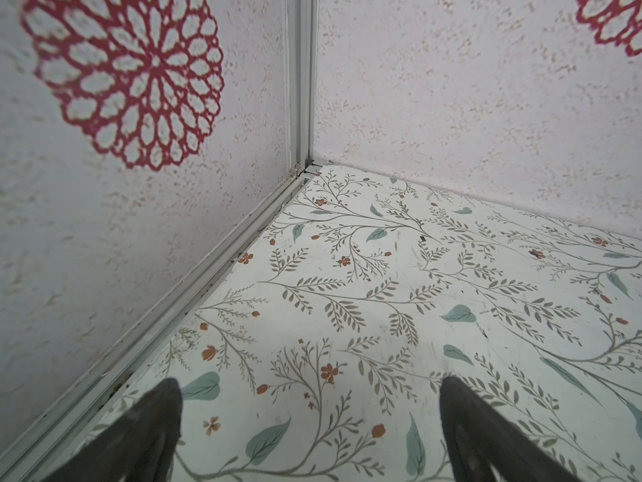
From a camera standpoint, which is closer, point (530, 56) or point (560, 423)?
point (560, 423)

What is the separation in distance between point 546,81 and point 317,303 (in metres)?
0.363

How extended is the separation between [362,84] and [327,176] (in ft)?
0.454

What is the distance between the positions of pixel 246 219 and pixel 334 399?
28.2 cm

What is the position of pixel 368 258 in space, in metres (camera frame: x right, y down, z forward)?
(0.051, 0.018, 0.297)

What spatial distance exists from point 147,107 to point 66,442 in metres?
0.251

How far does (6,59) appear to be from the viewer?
0.150 meters

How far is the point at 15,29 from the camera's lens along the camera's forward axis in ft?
0.494

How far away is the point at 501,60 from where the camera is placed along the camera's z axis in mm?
327

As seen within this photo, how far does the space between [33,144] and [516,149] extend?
0.500m

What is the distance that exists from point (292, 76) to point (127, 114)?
10.28 inches

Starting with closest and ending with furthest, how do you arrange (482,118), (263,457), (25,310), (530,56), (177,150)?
(263,457)
(25,310)
(177,150)
(530,56)
(482,118)

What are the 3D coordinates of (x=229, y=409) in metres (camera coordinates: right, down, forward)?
(-0.064, 0.110, 0.186)

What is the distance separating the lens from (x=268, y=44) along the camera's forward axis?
351 millimetres

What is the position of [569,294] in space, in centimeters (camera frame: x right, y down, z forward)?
(24.5, 4.9, 26.8)

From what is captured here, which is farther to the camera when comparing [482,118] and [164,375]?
[482,118]

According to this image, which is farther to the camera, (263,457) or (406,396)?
(406,396)

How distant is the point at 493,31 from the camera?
1.035 ft

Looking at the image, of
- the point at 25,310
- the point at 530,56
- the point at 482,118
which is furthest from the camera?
the point at 482,118

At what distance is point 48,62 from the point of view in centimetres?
16.7

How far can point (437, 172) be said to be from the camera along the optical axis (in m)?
0.430

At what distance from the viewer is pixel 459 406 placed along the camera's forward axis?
82 mm

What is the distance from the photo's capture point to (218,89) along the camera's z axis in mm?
297
